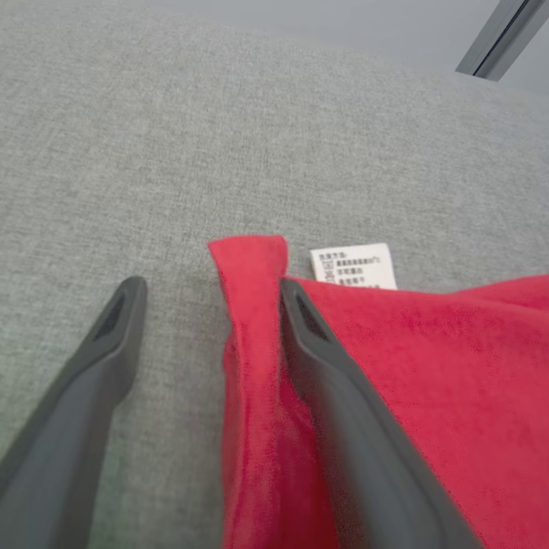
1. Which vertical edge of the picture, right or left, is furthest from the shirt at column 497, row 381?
left
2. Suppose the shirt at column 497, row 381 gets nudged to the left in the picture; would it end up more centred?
yes
